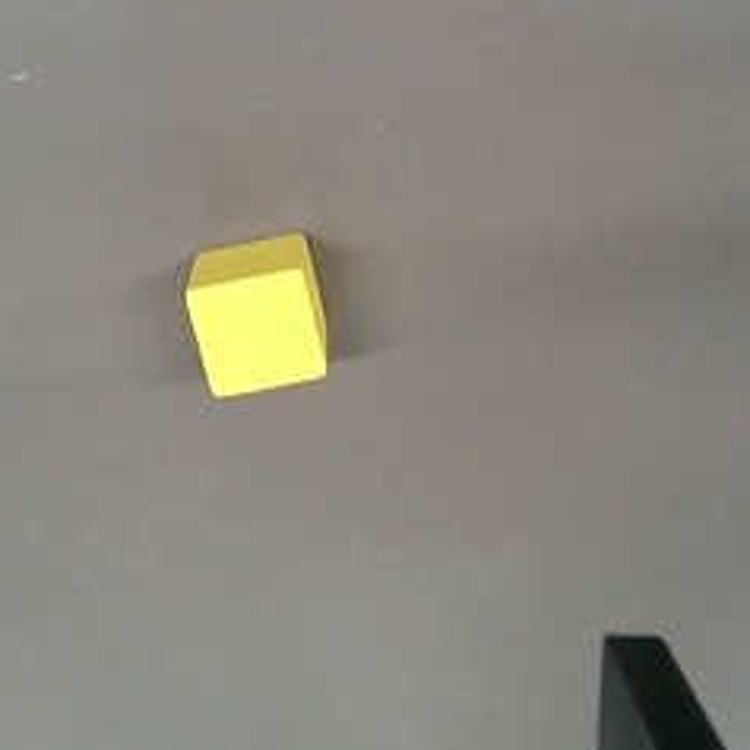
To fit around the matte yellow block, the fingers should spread 5.2 cm.
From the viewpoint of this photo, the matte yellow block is 49.6 cm away.
